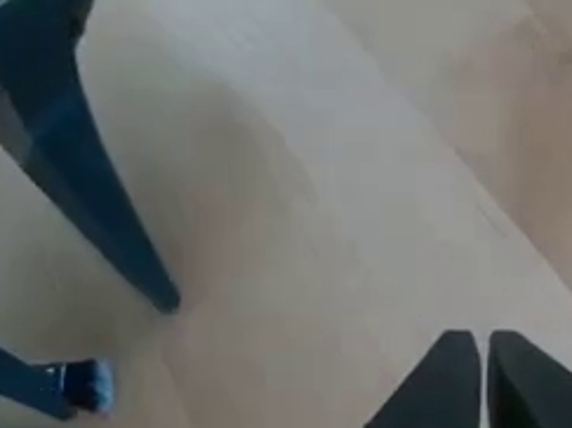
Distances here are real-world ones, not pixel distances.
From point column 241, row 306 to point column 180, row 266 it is 0.023 m.
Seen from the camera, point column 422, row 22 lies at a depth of 0.236 m.
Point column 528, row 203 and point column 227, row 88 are 0.102 m apart.
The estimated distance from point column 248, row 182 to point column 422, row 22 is 0.074 m.
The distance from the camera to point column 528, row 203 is 0.194 m.
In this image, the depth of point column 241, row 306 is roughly 0.203 m.
